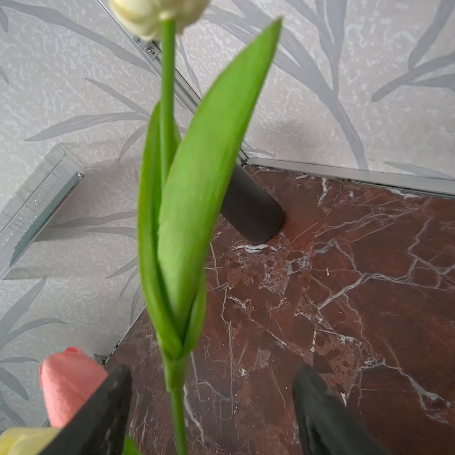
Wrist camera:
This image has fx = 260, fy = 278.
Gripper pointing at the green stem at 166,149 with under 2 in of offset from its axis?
No
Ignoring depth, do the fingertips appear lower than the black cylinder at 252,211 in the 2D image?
Yes.
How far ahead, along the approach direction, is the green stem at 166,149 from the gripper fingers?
3.4 cm.
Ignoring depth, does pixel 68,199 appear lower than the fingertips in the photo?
No.
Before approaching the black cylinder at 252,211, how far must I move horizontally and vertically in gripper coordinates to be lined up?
It's 8.8 cm right and 10.3 cm down.
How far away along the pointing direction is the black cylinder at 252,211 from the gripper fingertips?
Estimated 38.8 cm.
